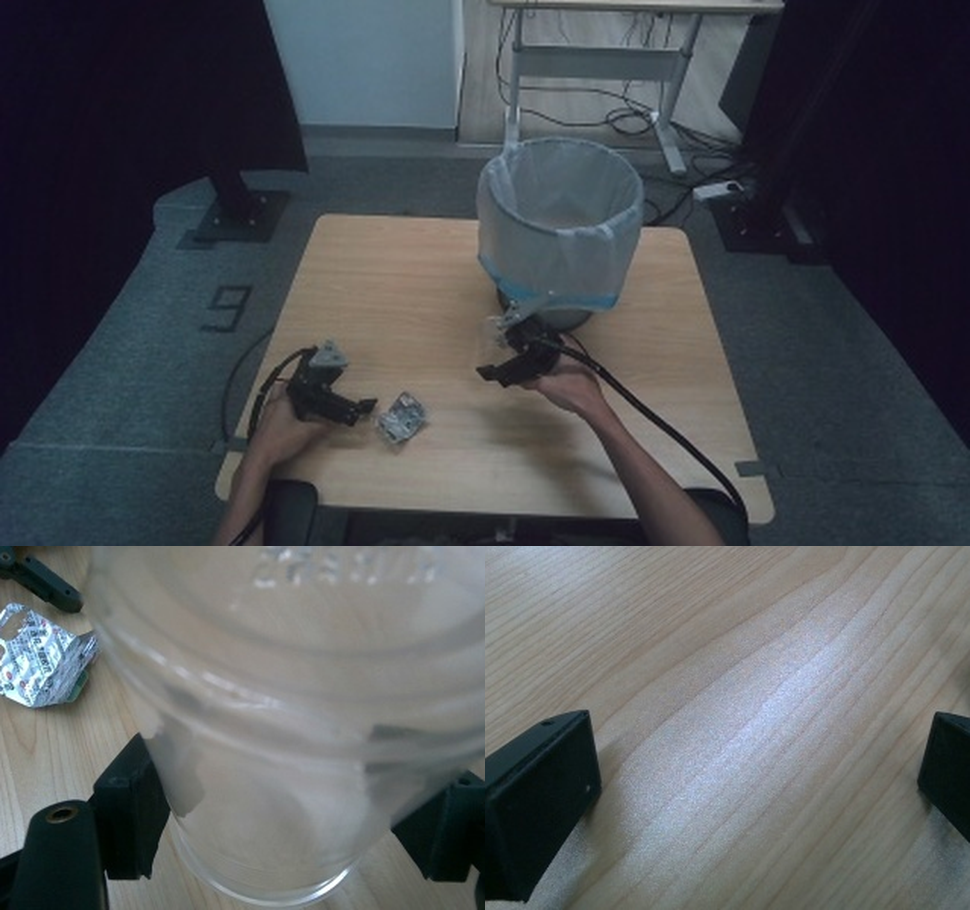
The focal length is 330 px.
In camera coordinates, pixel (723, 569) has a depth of 5.1 inches.
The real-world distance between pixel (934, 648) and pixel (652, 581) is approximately 4.2 inches.
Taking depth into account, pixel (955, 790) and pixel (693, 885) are 2.7 inches apart.
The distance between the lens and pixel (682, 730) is 4.1 inches.
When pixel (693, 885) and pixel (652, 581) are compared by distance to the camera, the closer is pixel (693, 885).
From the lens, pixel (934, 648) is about 4.5 inches away.
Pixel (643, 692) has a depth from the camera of 4.3 inches.
